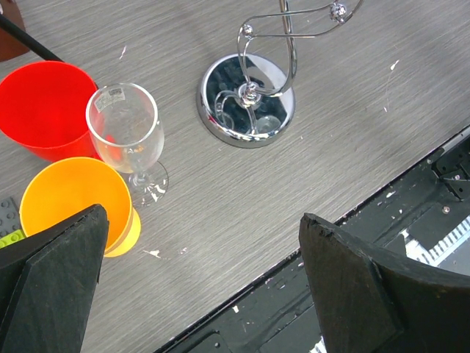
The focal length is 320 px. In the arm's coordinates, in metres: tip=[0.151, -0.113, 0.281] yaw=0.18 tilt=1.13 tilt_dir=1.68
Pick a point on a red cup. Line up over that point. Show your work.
Red cup: pixel (42, 93)
Spot straight below the gripper: (177, 244)
Gap right in the image ≈ -0.136 m
Gap up in the image ≈ 0.133 m
Image right, in the arm's axes = (cos(yaw), sin(yaw)) = (cos(0.18), sin(0.18)) = (0.984, 0.179)
Image up, in the arm's axes = (-sin(yaw), cos(yaw)) = (-0.179, 0.984)
Move = gap right × image right + gap up × image up = -0.136 × (0.984, 0.179) + 0.133 × (-0.179, 0.984) = (-0.158, 0.107) m
Target = tip + move = (0.151, -0.113) + (-0.158, 0.107) = (-0.007, -0.006) m
Distance to move = √((-0.158)² + 0.107²) = 0.191 m
Lined up before moving (within 0.02 m)? 0.191 ≥ 0.02, so no
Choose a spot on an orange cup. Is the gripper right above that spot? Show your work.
Orange cup: pixel (77, 183)
Spot straight below the gripper: (177, 244)
Gap right in the image ≈ -0.096 m
Gap up in the image ≈ 0.046 m
Image right, in the arm's axes = (cos(yaw), sin(yaw)) = (cos(0.18), sin(0.18)) = (0.984, 0.179)
Image up, in the arm's axes = (-sin(yaw), cos(yaw)) = (-0.179, 0.984)
Move = gap right × image right + gap up × image up = -0.096 × (0.984, 0.179) + 0.046 × (-0.179, 0.984) = (-0.103, 0.028) m
Target = tip + move = (0.151, -0.113) + (-0.103, 0.028) = (0.048, -0.085) m
Distance to move = √((-0.103)² + 0.028²) = 0.107 m
Lined up (within 0.02 m)? 0.107 ≥ 0.02, so no
